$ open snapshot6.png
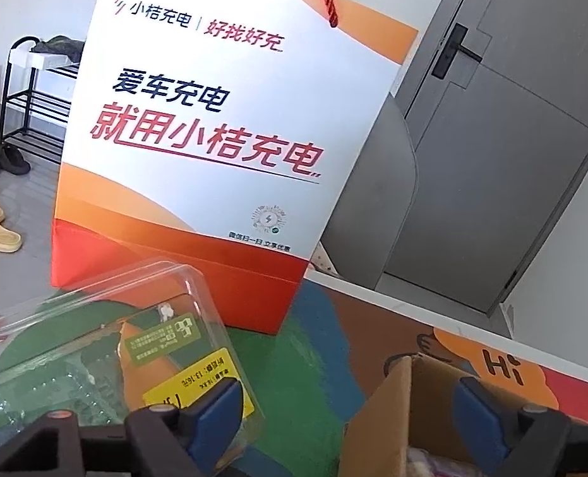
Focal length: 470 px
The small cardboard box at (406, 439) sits 20 cm from the camera.
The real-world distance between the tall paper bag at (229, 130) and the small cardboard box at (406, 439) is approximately 21 cm.
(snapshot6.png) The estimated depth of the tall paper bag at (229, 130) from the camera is 30 cm.
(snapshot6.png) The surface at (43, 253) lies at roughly 145 cm from the camera.
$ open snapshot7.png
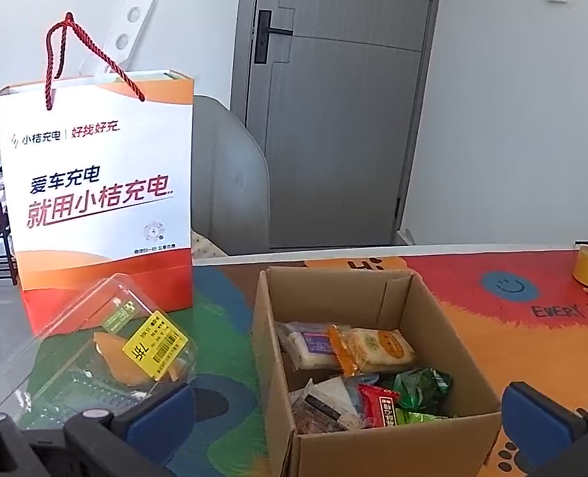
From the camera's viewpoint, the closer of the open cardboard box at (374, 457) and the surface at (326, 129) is the open cardboard box at (374, 457).
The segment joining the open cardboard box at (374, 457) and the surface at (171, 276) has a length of 33 cm.
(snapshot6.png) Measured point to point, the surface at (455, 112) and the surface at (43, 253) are 161 cm apart.
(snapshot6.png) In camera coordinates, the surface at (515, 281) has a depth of 199 cm.
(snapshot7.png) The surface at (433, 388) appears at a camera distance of 36 cm.
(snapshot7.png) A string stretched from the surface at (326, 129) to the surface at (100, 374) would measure 186 cm.
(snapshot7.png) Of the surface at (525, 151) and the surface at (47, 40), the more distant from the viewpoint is the surface at (525, 151).
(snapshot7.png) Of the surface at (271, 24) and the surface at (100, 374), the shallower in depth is the surface at (100, 374).
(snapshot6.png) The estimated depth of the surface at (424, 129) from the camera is 179 cm.
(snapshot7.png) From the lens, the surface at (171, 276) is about 53 cm away.
